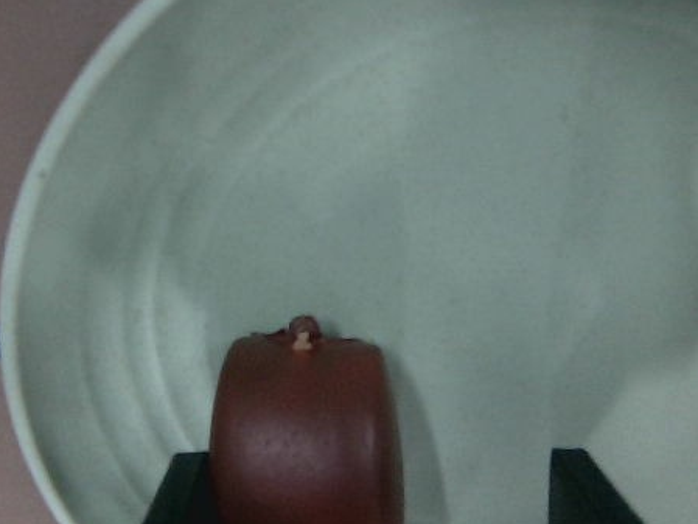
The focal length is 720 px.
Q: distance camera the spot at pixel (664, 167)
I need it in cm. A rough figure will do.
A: About 13 cm.
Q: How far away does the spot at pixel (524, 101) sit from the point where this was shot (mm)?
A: About 129 mm.
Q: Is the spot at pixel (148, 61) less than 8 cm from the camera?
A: No.
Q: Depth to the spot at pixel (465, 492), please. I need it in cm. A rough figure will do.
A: About 17 cm.
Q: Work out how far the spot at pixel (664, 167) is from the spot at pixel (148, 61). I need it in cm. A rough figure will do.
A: About 9 cm.
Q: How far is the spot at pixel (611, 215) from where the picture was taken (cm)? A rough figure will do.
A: About 14 cm.
